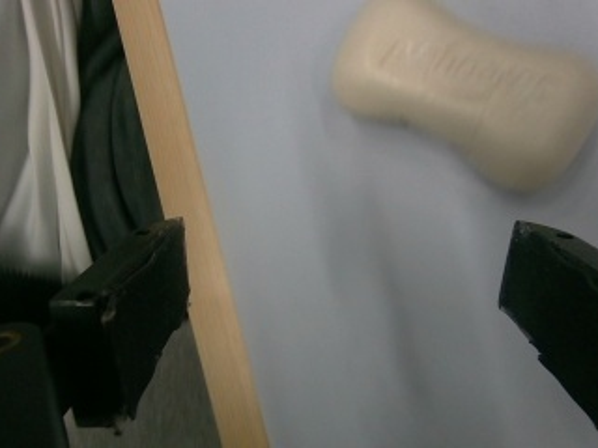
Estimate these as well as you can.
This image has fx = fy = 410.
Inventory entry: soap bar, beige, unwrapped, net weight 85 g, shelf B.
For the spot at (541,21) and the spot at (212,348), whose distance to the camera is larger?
The spot at (212,348).
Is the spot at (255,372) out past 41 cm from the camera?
No.
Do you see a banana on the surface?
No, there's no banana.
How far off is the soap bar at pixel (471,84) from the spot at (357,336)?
Approximately 10.8 cm.
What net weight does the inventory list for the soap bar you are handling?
The inventory lists its net weight as 85 g.
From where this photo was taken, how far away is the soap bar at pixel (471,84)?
Approximately 13.8 cm.
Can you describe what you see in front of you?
A beige bar that looks like soap, narrower in the middle and with lettering pressed into it, rests on a pale grey-blue surface with a light wood edge. My black gripper fingers show at the left and right. Beyond the edge, there is some white and dark fabric and a grey floor.
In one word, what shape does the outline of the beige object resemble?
Hourglass
